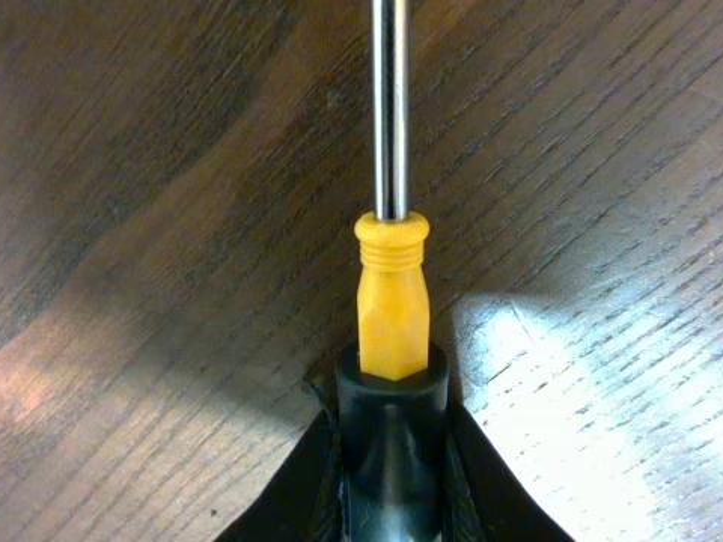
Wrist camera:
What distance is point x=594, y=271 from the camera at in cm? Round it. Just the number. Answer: 8
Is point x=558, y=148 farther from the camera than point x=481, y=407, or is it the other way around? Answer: point x=481, y=407
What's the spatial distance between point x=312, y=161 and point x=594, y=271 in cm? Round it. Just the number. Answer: 5
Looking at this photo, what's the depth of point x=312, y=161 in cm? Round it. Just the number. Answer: 8
